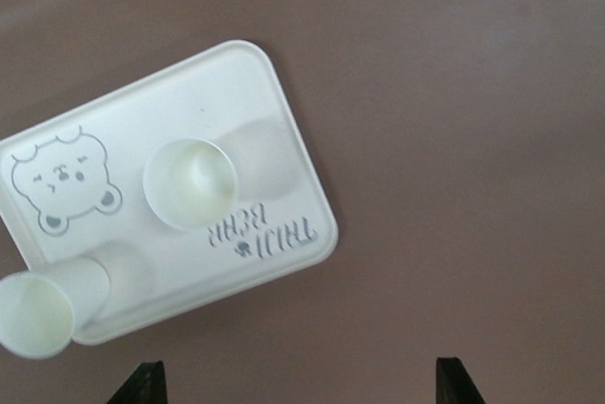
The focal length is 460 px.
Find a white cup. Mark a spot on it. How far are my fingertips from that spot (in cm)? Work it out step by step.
Where the fingertips would meet: at (301, 367), depth ≈ 16.4 cm
White cup: at (38, 306), depth ≈ 38.1 cm
Ahead = object depth − fingertip depth = 38.1 − 16.4 = 21.7 cm
Right of the fingertips ≈ -23.6 cm
Down from the fingertips ≈ 2.9 cm
Straight-line distance = √(ahead² + right² + down²) = √(21.7² + (-23.6)² + 2.9²) = 32.2 cm
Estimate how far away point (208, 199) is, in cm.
44.9
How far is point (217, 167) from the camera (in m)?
0.444
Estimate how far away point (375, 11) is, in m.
0.413
